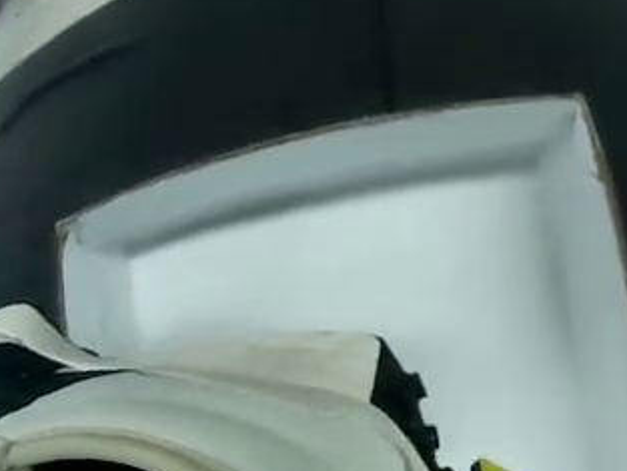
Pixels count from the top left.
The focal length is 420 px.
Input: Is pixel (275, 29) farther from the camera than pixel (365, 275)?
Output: yes
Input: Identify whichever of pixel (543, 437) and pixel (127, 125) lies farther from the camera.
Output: pixel (127, 125)
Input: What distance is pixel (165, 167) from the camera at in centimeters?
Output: ~39.2 cm
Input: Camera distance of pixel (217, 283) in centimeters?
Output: ~35.2 cm
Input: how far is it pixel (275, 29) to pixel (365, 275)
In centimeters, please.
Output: ~26.6 cm
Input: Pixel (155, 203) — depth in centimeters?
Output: ~29.8 cm
